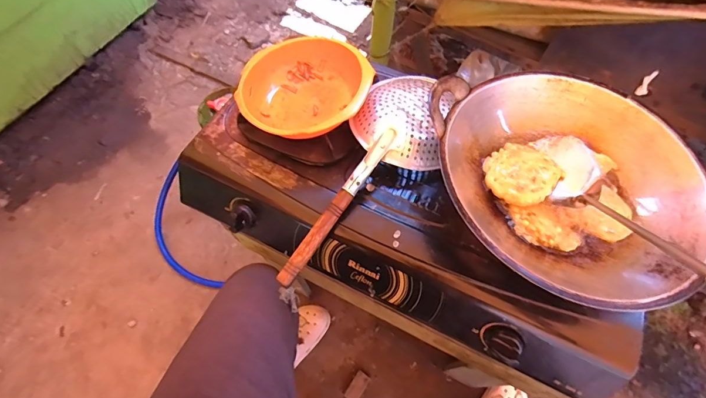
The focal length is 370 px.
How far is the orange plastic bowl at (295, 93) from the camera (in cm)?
58.6
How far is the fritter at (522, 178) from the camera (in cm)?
49.5
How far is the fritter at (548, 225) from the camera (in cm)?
47.4
